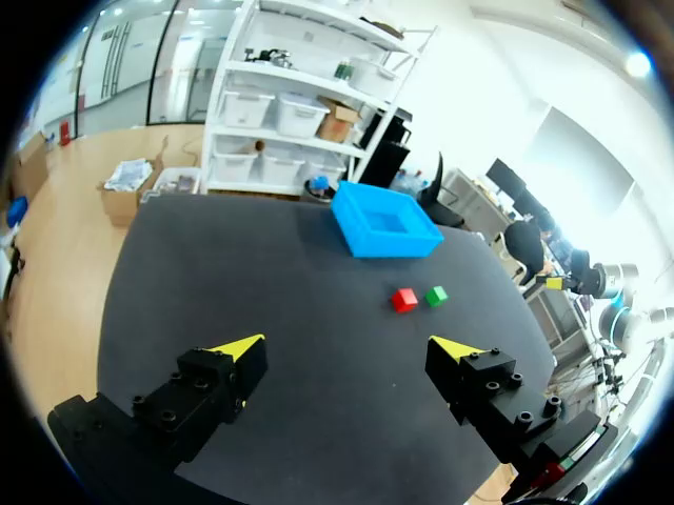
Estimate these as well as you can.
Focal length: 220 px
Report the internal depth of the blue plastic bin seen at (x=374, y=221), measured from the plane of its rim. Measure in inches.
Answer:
2.6
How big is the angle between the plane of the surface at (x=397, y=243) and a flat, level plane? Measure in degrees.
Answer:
88
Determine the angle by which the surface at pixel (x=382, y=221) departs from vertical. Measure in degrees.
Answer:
88
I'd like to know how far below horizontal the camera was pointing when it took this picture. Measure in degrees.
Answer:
41
